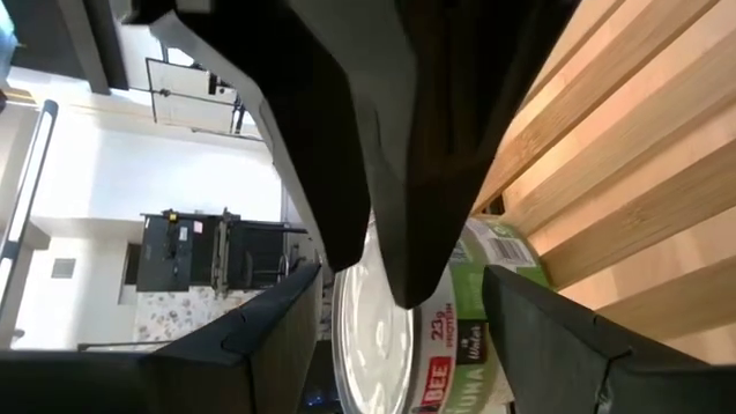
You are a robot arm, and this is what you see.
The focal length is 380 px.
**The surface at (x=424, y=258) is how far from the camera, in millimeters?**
The surface at (x=424, y=258) sits about 86 mm away.

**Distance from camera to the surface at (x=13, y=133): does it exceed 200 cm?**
Yes

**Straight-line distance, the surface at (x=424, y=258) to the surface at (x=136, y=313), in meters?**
Close to 4.696 m.

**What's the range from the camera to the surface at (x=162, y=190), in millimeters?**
Approximately 4100 mm.

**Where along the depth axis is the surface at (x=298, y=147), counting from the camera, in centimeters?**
Somewhere near 10.0 cm.

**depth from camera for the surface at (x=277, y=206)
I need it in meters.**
4.587 m, roughly.

